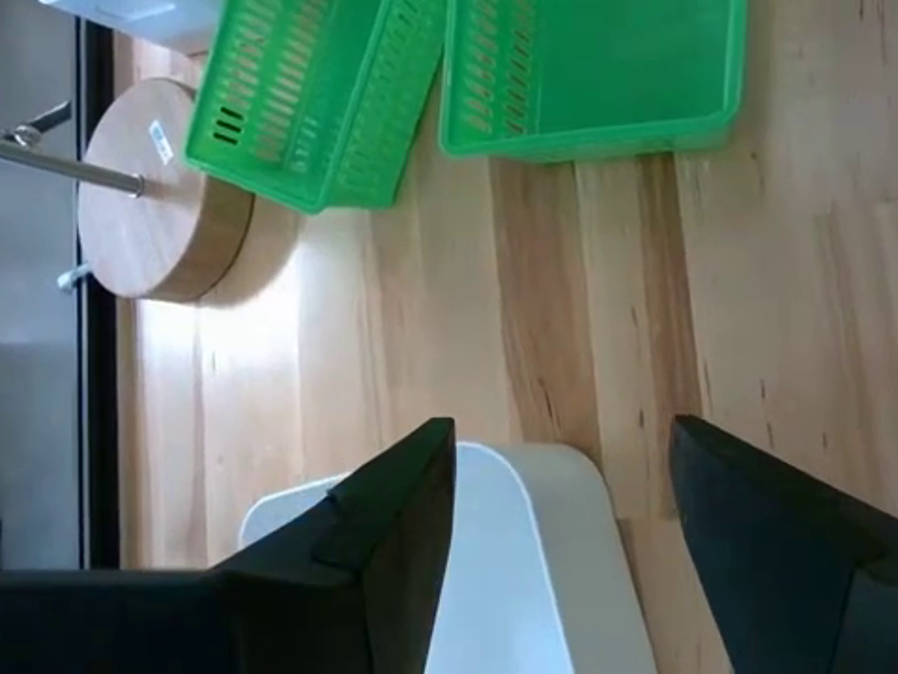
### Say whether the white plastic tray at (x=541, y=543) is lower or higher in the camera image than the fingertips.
lower

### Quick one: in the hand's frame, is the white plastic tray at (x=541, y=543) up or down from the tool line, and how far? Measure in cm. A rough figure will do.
down 7

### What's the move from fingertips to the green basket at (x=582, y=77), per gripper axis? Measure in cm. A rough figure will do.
right 2; up 7; forward 20

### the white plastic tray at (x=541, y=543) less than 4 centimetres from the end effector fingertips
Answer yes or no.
no

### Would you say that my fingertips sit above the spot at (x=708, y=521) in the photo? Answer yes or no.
yes

